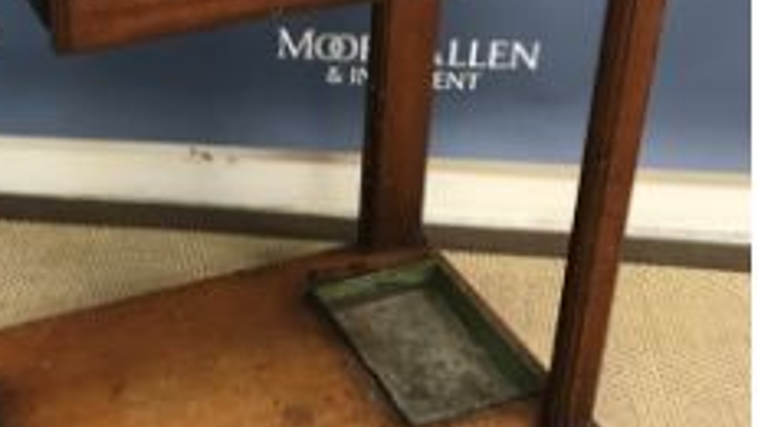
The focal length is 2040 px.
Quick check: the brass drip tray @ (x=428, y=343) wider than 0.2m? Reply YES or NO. NO
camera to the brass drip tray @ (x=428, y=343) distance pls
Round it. Approx. 2.1m
